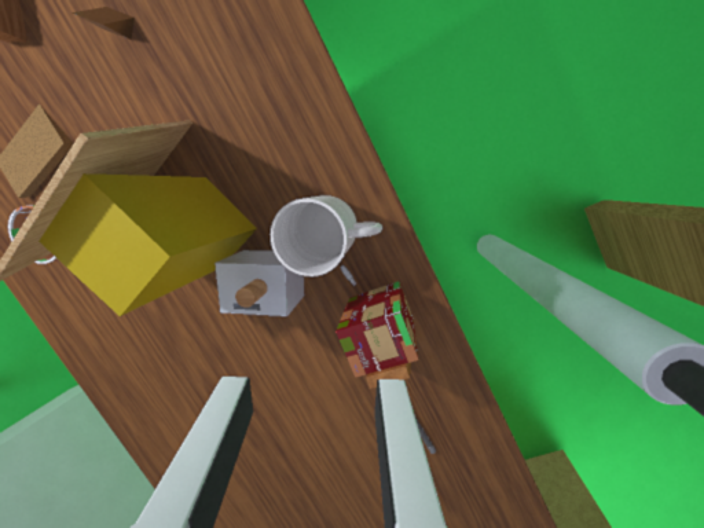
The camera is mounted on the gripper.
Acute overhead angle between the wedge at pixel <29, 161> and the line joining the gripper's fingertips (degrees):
40
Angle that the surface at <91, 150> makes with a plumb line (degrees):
17
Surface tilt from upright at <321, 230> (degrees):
90
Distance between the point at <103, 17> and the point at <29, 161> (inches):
9
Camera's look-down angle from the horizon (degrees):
74
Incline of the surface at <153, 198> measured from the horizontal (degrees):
90
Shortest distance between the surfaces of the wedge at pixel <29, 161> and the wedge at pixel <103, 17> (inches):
6
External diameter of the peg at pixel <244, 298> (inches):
1
